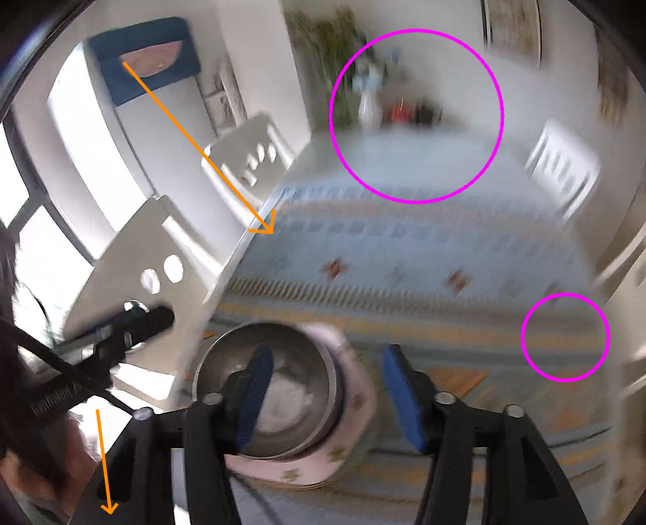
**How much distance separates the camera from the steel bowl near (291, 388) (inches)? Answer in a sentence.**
The steel bowl near (291, 388) lies at roughly 7.8 inches from the camera.

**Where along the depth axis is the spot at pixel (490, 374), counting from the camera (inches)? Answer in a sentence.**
In camera coordinates, the spot at pixel (490, 374) has a depth of 9.9 inches.

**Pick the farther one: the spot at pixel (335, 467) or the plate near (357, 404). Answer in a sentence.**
In this photo, of the spot at pixel (335, 467) and the plate near (357, 404), the more distant one is the plate near (357, 404).

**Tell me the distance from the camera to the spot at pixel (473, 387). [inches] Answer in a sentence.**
The distance between the camera and the spot at pixel (473, 387) comes out to 9.8 inches.

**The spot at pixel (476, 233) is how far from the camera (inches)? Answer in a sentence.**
The spot at pixel (476, 233) lies at roughly 15.5 inches from the camera.

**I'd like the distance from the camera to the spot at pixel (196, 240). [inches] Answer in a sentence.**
The distance between the camera and the spot at pixel (196, 240) comes out to 18.6 inches.

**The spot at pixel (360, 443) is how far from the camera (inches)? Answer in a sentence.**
Along the camera's viewing axis, the spot at pixel (360, 443) is 7.9 inches out.

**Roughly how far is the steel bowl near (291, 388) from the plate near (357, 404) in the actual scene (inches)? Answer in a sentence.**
From the steel bowl near (291, 388) to the plate near (357, 404) it is 2.9 inches.

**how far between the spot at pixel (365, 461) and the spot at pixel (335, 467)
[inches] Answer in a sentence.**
A straight line from the spot at pixel (365, 461) to the spot at pixel (335, 467) would be 2.2 inches long.

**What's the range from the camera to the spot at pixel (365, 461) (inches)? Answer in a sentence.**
As far as I can tell, the spot at pixel (365, 461) is 8.8 inches from the camera.

